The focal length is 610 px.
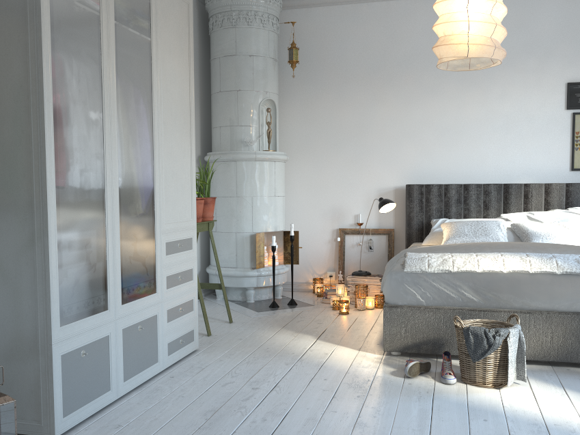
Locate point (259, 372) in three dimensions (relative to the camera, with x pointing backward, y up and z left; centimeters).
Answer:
(-332, -85, 17)

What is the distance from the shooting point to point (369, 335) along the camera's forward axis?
415 centimetres

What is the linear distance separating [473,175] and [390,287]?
2.36m

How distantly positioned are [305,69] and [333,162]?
0.93m

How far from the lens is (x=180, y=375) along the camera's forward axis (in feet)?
10.7

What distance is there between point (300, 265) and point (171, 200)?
8.95ft

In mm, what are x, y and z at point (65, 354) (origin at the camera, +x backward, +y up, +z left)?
(-2491, -568, 929)

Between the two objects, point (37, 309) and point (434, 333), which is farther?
point (434, 333)

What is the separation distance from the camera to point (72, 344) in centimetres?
253

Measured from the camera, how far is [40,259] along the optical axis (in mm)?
2399

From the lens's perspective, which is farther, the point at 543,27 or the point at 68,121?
the point at 543,27

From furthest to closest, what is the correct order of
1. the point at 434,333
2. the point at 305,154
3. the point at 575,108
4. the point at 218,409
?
the point at 305,154 > the point at 575,108 > the point at 434,333 > the point at 218,409

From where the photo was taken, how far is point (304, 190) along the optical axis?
5953mm

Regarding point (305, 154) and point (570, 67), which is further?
point (305, 154)

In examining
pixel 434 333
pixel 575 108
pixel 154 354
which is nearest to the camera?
pixel 154 354

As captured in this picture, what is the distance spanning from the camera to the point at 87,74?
141 inches

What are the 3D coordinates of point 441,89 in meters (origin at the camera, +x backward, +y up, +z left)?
(-5.57, 1.17, -1.39)

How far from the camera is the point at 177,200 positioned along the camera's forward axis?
3.51 m

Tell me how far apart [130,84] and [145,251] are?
1.13 metres

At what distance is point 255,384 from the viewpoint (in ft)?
10.2

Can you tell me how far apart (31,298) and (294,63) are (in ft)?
12.4

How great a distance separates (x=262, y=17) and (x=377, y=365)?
10.8 ft

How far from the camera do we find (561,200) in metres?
5.20
